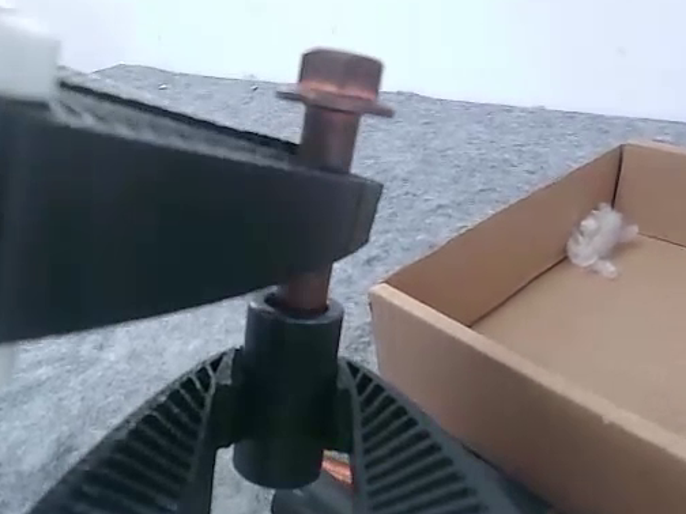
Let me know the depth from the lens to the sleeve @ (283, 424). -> The camera sees the sleeve @ (283, 424) at a depth of 112 millimeters.
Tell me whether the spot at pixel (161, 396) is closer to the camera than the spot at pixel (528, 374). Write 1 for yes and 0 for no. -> 1
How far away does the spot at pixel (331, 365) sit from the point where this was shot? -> The spot at pixel (331, 365) lies at roughly 114 millimeters from the camera.
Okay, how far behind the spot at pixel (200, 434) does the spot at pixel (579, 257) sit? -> Relative to the spot at pixel (200, 434), the spot at pixel (579, 257) is further back by 158 millimeters.
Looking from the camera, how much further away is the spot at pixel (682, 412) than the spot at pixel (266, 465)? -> The spot at pixel (682, 412) sits deeper in the scene than the spot at pixel (266, 465), by 71 millimeters.
